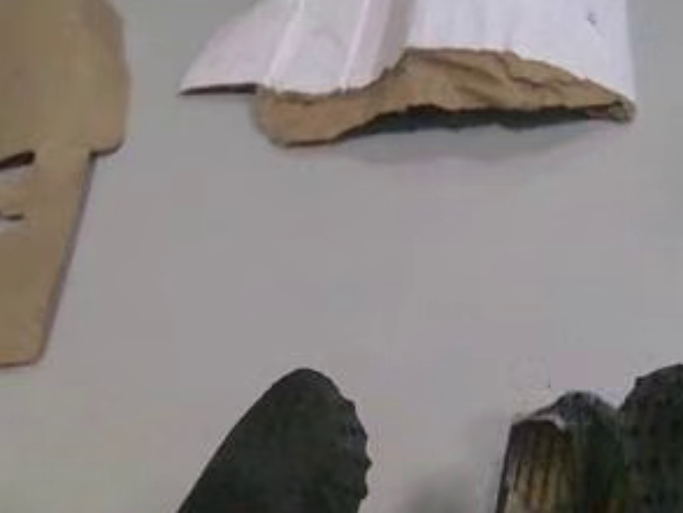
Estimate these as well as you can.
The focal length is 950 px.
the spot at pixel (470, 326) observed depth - 19 cm
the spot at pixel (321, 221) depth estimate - 23 cm
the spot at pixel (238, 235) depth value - 23 cm
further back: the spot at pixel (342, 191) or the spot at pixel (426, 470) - the spot at pixel (342, 191)
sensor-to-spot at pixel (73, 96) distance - 28 cm
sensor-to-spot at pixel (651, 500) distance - 9 cm
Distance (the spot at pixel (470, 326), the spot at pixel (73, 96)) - 15 cm
